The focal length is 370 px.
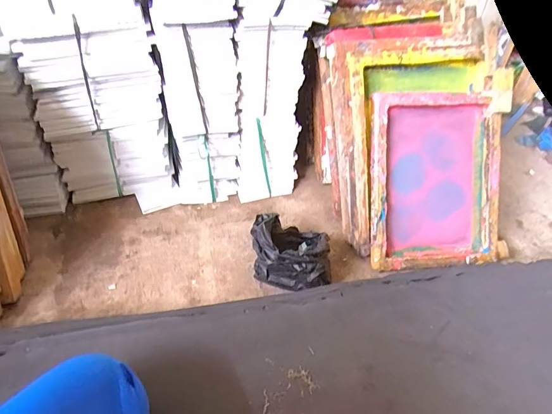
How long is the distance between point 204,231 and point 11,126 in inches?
18.66

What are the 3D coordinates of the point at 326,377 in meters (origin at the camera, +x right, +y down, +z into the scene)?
(0.082, 0.278, 0.603)

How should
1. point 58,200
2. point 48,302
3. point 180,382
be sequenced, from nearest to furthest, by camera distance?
point 180,382 → point 48,302 → point 58,200

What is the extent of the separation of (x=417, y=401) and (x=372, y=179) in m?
0.43

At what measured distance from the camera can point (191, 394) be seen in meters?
0.58

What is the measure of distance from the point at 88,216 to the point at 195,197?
0.28m

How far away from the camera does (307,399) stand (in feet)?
1.91

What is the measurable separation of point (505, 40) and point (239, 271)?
4.076 ft

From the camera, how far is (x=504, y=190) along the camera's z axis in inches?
40.44

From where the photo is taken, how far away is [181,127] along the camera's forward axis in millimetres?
1022

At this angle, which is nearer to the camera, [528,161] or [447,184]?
[447,184]

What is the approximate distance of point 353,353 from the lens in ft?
2.04

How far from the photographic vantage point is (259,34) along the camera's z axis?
74.9 cm

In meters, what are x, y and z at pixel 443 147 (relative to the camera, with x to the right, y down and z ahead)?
(0.383, -0.137, 0.846)

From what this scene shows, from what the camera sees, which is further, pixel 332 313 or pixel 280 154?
pixel 280 154

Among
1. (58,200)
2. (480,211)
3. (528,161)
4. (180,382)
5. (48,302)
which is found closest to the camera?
(180,382)

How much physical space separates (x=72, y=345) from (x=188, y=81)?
624 millimetres

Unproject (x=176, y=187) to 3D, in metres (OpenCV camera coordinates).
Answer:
(-0.279, -0.056, 1.040)

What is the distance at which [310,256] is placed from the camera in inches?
28.48

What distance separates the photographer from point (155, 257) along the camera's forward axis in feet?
2.83

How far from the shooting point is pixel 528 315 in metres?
0.68

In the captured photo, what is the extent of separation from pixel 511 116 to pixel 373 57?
84.5cm

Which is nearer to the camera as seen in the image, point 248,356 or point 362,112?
point 248,356
